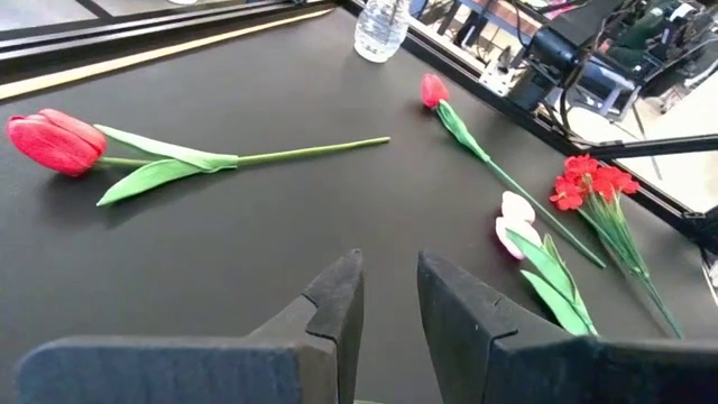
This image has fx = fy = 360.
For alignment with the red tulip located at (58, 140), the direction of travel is left.
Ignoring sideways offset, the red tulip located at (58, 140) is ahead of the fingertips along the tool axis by 125 millimeters.
